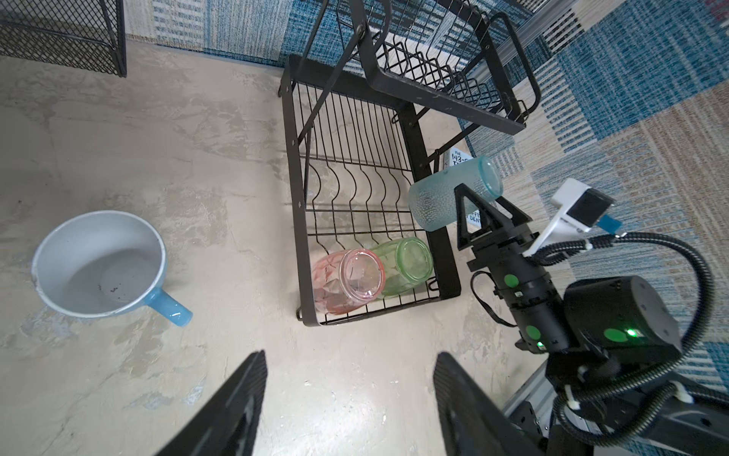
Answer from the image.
Query: Turn the picture a full 360 degrees. Is the green cup now to the left or right of the light-blue mug?
Result: right
Query: If this photo were mirrored left-to-right, would the green cup then appear to the right of the light-blue mug?
Result: no
